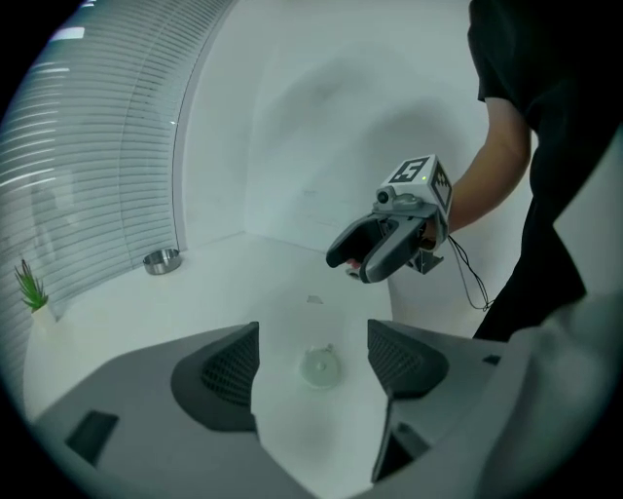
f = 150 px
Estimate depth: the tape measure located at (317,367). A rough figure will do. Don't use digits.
One hundred sixty-four millimetres.
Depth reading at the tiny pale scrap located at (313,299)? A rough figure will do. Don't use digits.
Two hundred ninety-eight millimetres.
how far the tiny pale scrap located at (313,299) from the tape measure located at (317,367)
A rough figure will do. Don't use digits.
One hundred forty-four millimetres.
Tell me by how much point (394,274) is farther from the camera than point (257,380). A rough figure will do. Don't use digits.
Three hundred forty-two millimetres.
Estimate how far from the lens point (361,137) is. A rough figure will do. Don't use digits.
Three hundred ninety-eight millimetres.
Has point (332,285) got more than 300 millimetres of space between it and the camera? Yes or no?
Yes.
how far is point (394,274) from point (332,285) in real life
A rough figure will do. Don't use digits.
Two hundred seventy-two millimetres.
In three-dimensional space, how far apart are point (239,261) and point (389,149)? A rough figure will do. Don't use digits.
Five hundred seventy-eight millimetres.
